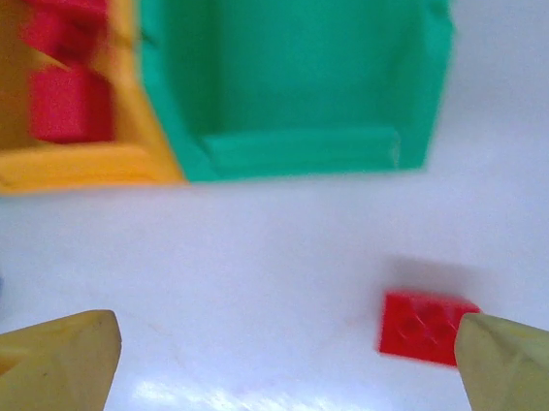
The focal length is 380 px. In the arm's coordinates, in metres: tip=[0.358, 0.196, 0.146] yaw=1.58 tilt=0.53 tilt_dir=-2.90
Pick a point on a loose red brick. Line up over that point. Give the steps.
Loose red brick: at (423, 326)
Going straight down, the gripper lands at: (317, 262)
Offset right in the picture ≈ 0.055 m
Offset up in the picture ≈ -0.028 m
Picture right, in the arm's axes = (cos(yaw), sin(yaw)) = (cos(1.58), sin(1.58)) = (-0.009, 1.000)
Picture up, in the arm's axes = (-sin(yaw), cos(yaw)) = (-1.000, -0.009)
Move = offset right * picture right + offset up * picture up = 0.055 * (-0.009, 1.000) + (-0.028) * (-1.000, -0.009) = (0.028, 0.055) m
Target = tip + move = (0.358, 0.196) + (0.028, 0.055) = (0.386, 0.251) m
Length of the move = sqrt(0.028^2 + 0.055^2) = 0.062 m
Lined up already (within 0.02 m)? 0.062 >= 0.02, so no
